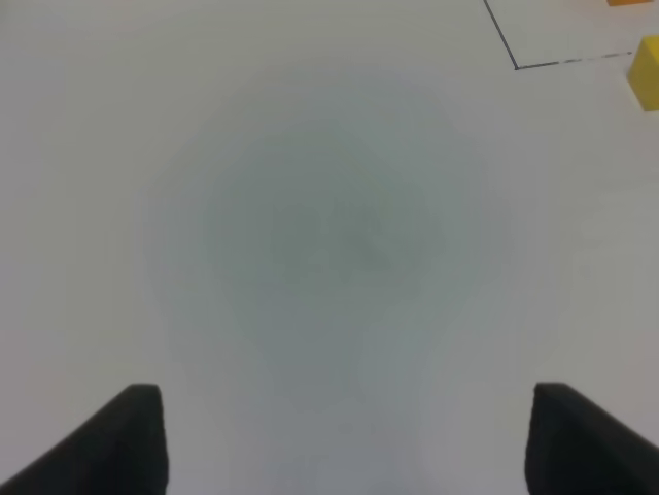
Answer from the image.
range the yellow cube at (x=649, y=71) to the spot at pixel (x=122, y=93) (millimetres) = 422
foreground pick, the yellow cube at (x=649, y=71) vs the spot at pixel (x=513, y=363) = spot at pixel (x=513, y=363)
camera-to-spot at pixel (x=430, y=463) distance (millimetres) = 344
